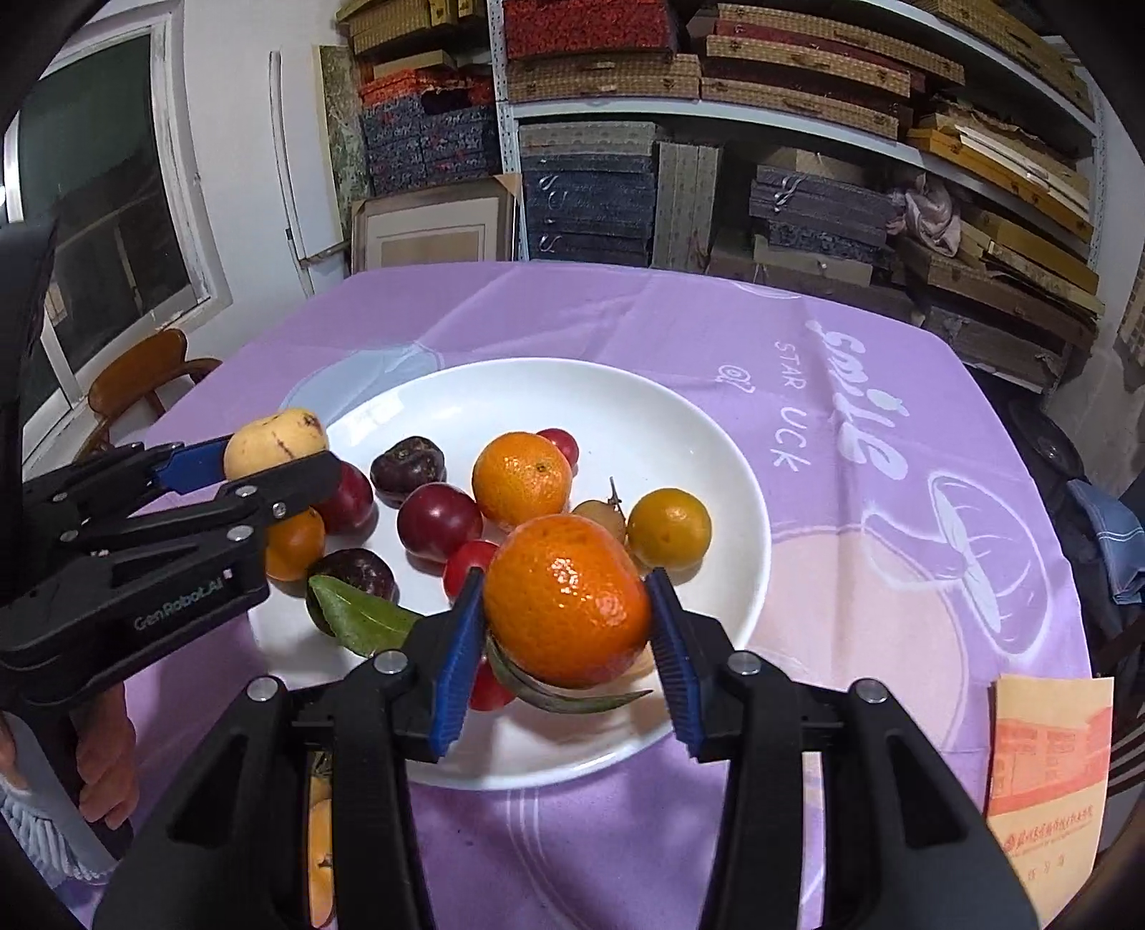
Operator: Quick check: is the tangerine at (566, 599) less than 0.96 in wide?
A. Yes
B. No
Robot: B. No
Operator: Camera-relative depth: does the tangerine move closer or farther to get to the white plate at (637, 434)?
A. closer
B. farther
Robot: B. farther
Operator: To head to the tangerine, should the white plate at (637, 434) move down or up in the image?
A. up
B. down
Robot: B. down
